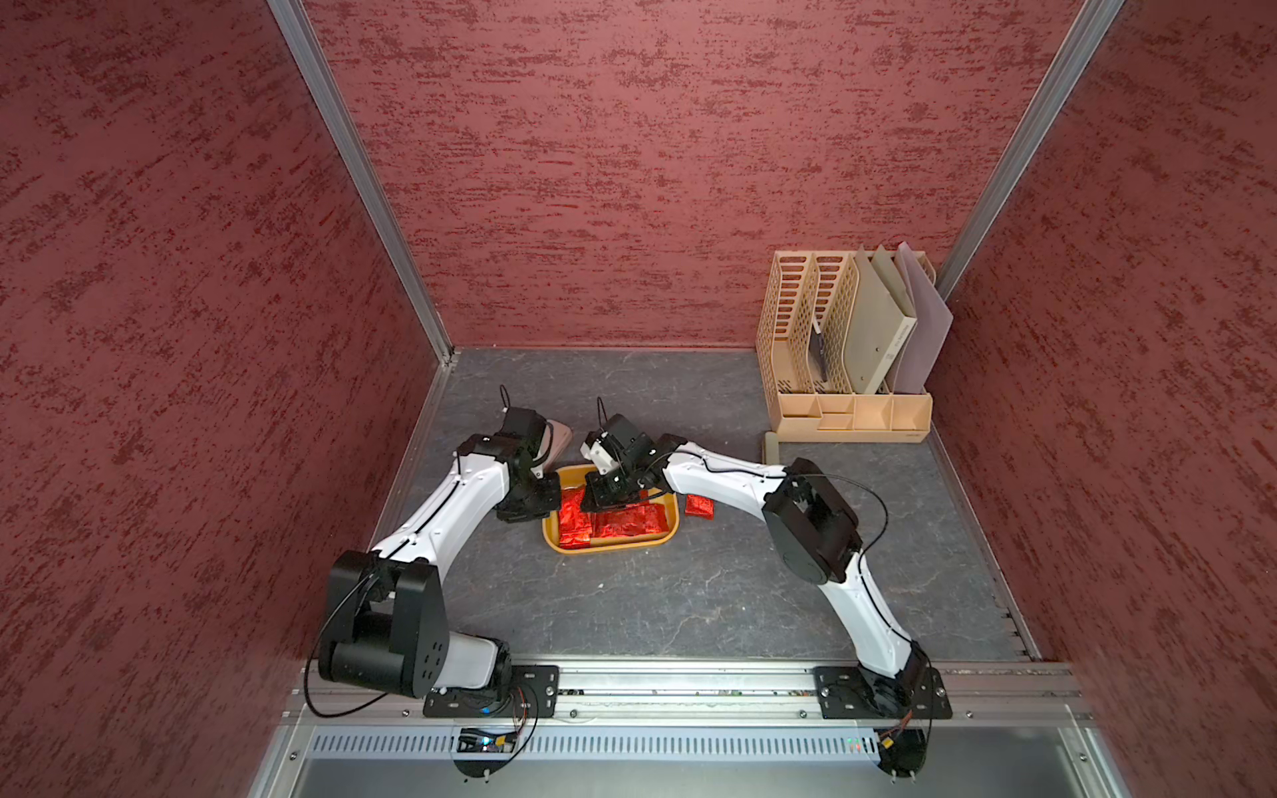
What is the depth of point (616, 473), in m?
0.811
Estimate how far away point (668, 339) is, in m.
1.250
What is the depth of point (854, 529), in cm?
59.7
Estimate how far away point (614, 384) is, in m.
1.165
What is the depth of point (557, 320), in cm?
120.0
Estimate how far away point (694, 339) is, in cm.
125.3
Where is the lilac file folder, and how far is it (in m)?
(916, 367), 1.026 m
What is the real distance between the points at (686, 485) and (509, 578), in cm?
41.3
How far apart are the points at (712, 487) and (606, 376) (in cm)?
60.3
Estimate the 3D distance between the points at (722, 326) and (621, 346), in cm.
26.8
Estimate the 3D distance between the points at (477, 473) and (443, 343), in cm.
76.6
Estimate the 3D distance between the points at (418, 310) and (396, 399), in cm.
22.5
